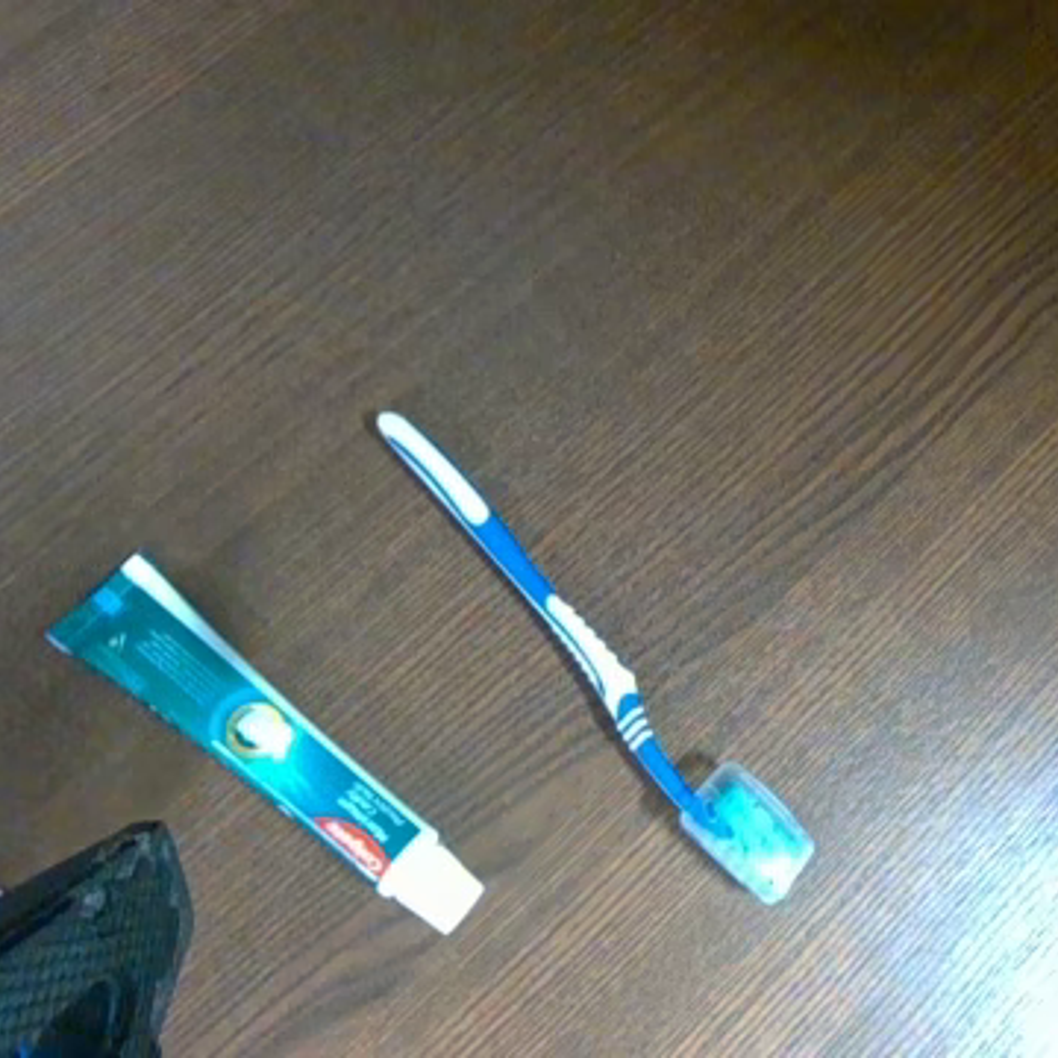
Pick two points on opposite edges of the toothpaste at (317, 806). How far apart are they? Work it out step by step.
Actual size ≈ 14.5 cm
Edges: (92, 595), (450, 931)
Size in the image = √((450 − 92)² + (931 − 595)²) = 491 px
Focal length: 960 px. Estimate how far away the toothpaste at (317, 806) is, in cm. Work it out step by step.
Distance = focal length × actual size ÷ size in the image = 960 × 14.5 ÷ 491 = 28.4 cm
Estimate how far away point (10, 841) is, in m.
0.27
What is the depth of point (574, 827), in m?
0.28
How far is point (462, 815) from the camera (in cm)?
28.1
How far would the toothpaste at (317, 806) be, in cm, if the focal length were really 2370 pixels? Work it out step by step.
Distance = focal length × actual size ÷ size in the image = 2370 × 14.5 ÷ 491 = 70.0 cm
